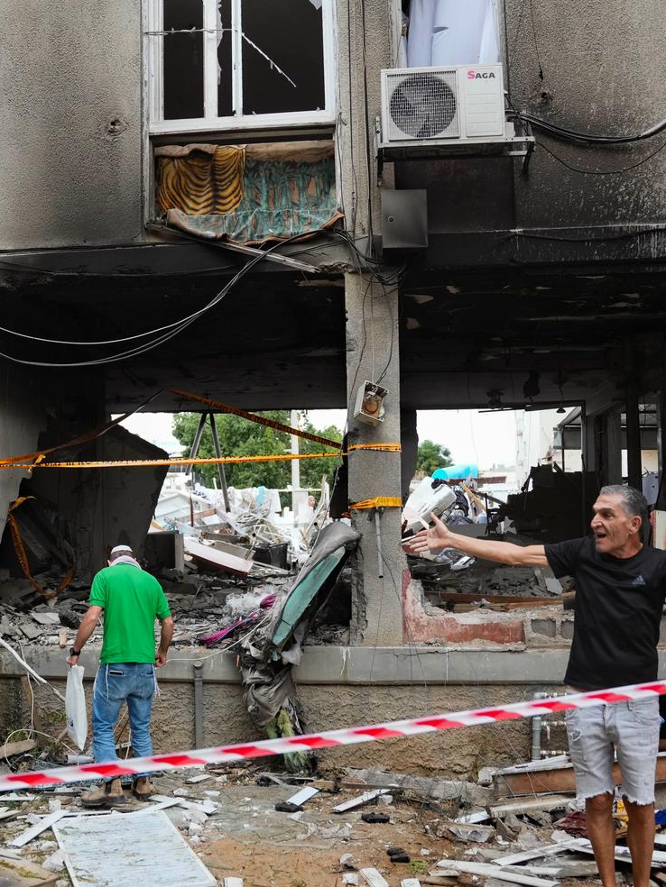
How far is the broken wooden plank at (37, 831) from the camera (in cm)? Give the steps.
Endpoints: (10, 848), (64, 811)
Physical span ≈ 41.7 cm
Span in the image = √((64 − 10)² + (848 − 811)²) = 65 px
Focal length ≈ 1100 px
Depth = focal length × physical span / span in the image = 1100 × 41.7 / 65 = 705.7 cm
